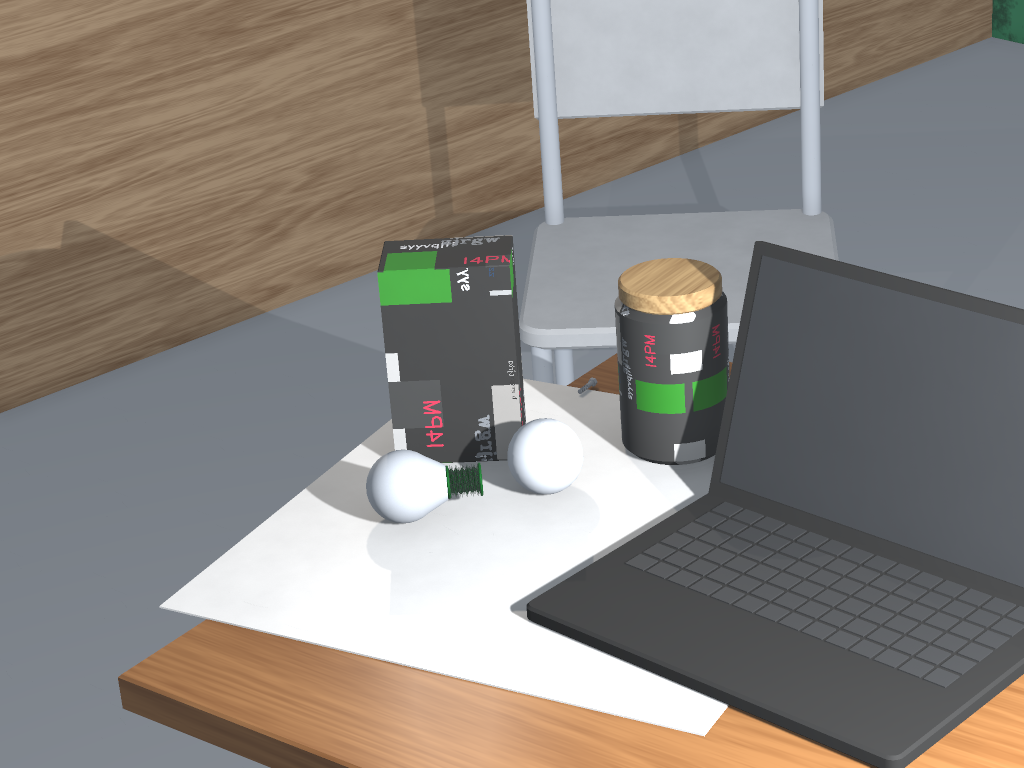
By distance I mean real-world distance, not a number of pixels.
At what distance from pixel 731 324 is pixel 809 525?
1508 millimetres

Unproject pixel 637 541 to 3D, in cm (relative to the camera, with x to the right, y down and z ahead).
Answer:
(8.9, 11.1, 169.3)

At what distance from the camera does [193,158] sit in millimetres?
4301

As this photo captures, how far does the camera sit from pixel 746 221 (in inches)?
138.52

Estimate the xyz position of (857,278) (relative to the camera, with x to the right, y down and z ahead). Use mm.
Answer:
(239, -73, 1663)

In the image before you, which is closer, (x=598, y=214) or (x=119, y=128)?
(x=119, y=128)

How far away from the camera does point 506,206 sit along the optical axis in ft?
15.884

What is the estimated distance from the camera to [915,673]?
1.512m

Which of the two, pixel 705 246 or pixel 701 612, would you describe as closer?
pixel 701 612

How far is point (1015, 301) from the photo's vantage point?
432.2 cm

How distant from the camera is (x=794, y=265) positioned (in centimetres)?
169.7

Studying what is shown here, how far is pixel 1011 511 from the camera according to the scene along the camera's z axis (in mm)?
1587

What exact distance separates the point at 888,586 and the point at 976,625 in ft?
0.242

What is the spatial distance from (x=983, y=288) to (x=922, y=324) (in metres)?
2.820

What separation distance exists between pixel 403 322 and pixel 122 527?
205.6cm

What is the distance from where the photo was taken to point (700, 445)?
181.1cm

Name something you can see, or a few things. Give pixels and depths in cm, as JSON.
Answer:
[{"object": "bulb", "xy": [416, 485], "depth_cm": 173.6}, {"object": "ball", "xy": [545, 456], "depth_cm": 175.8}]

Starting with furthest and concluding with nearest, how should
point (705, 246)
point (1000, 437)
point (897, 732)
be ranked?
point (705, 246), point (1000, 437), point (897, 732)
